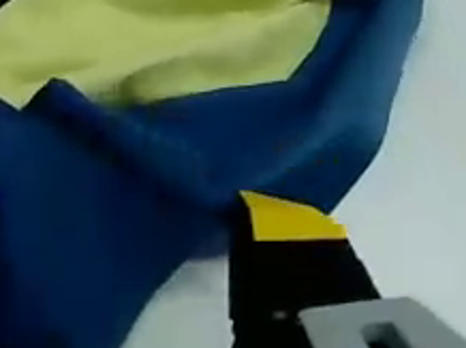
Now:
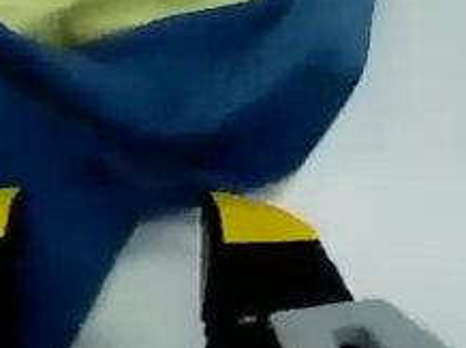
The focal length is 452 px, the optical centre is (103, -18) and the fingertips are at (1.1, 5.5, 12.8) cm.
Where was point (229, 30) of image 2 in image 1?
[270, 104]
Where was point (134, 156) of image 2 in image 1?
[181, 210]
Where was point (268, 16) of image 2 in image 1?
[304, 92]
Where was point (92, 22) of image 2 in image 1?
[151, 87]
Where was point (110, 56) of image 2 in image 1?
[163, 121]
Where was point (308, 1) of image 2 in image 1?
[342, 80]
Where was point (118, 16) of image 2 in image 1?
[173, 83]
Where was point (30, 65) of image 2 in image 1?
[99, 127]
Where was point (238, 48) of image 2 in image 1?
[276, 120]
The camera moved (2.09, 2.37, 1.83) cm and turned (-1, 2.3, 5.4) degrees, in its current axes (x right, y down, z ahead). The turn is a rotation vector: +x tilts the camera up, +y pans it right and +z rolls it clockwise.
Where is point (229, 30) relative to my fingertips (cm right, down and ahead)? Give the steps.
Match in image 1: (270, 104)
Lens distortion: too large to triangulate
Depth ~ 14.2 cm
Right of the camera ~ 4.1 cm
Down from the camera ~ 1.6 cm
Offset = (right, down, depth) - fingertips = (4.1, 1.6, 14.2) - (1.1, 5.5, 12.8) = (3.0, -3.9, 1.4) cm
Between the fingers? no
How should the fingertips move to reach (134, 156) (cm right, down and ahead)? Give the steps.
Match in image 1: (181, 210)
Lens distortion: too large to triangulate
Depth ~ 12.2 cm
Right of the camera ~ 0.9 cm
Down from the camera ~ 5.0 cm
Offset = (right, down, depth) - fingertips = (0.9, 5.0, 12.2) - (1.1, 5.5, 12.8) = (-0.2, -0.5, -0.6) cm
Between the fingers? yes
